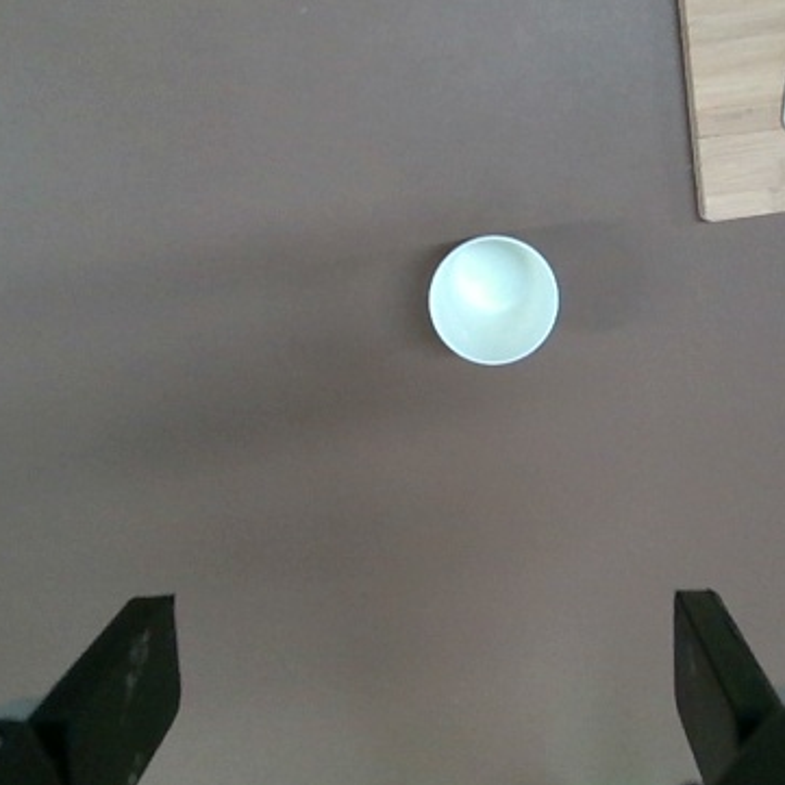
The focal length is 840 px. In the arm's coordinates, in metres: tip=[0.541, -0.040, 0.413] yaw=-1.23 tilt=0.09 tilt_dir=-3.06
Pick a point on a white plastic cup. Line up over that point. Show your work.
White plastic cup: pixel (492, 294)
Where the gripper would land: (472, 265)
Offset right in the picture ≈ 0.013 m
Offset up in the picture ≈ -0.020 m
Picture right, in the arm's axes = (cos(yaw), sin(yaw)) = (cos(-1.23), sin(-1.23)) = (0.334, -0.942)
Picture up, in the arm's axes = (-sin(yaw), cos(yaw)) = (0.942, 0.334)
Move = offset right × picture right + offset up × picture up = 0.013 × (0.334, -0.942) + (-0.020) × (0.942, 0.334) = (-0.014, -0.019) m
Goal = tip + move = (0.541, -0.040) + (-0.014, -0.019) = (0.527, -0.059) m
Length of the move = √((-0.014)² + (-0.019)²) = 0.024 m
Already lined up (within 0.02 m)? 0.024 ≥ 0.02, so no
